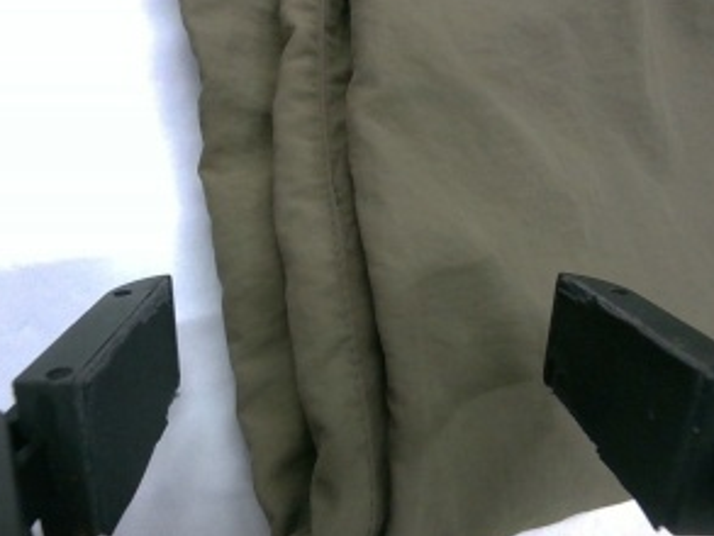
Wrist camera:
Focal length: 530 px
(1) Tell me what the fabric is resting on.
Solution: The fabric is resting on a white surface.
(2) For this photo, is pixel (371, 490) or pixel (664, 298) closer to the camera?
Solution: Pixel (371, 490), by the look of it.
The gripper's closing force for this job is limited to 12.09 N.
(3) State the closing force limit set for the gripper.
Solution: The closing force limit is 12.09 N.
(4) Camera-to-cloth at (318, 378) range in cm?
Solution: Maybe 9.4 cm.
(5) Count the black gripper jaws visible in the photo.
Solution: There are two black gripper jaws.
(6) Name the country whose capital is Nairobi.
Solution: Kenya
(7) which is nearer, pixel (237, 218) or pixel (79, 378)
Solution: Closer: pixel (79, 378)
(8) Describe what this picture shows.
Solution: A piece of olive-green fabric with thick folds along its left side lies on a white surface, with black gripper jaws at the left and right edges of the view.
